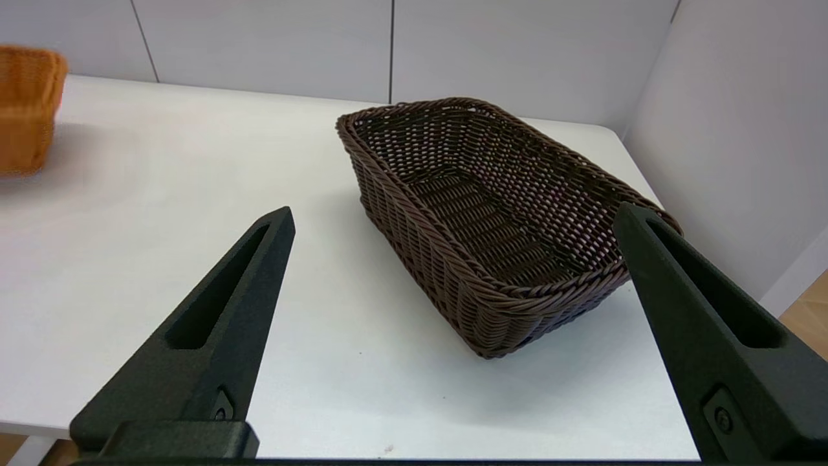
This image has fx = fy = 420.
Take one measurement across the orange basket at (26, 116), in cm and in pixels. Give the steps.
Actual size ≈ 15.1 cm
Edges: (34, 48), (34, 173)
Size in pixels = 173 - 48 = 125 px
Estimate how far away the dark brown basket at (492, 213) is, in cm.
41.8
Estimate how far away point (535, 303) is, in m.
0.255
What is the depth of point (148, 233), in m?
0.410
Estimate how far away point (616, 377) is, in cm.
31.6
